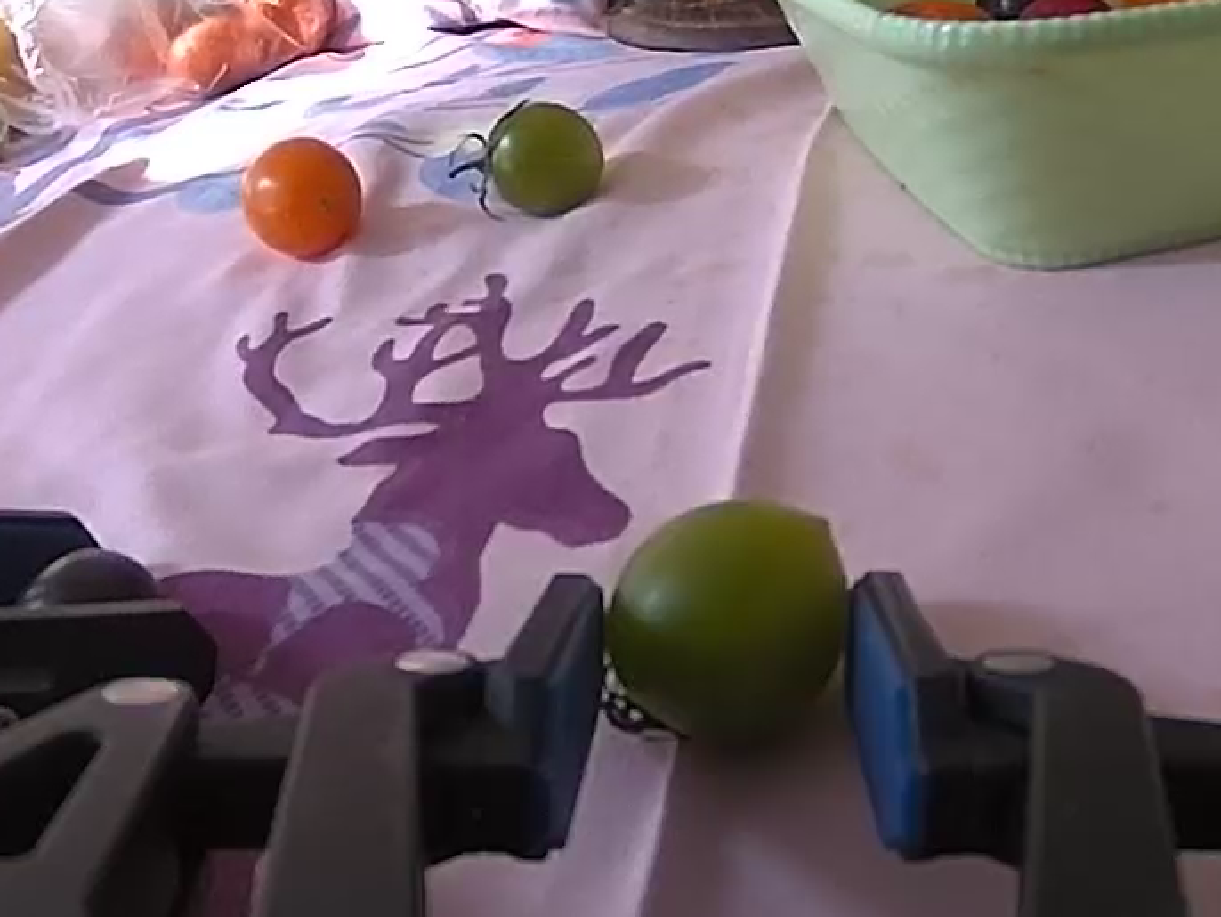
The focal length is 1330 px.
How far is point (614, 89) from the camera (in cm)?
41.0
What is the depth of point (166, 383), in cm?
26.6
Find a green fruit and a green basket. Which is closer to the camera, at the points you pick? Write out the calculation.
Green fruit: at (730, 618), depth ~ 13.6 cm
Green basket: at (1175, 148), depth ~ 23.1 cm
Comparison: 13.6 < 23.1
Closer to the camera: green fruit
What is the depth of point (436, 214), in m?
0.330
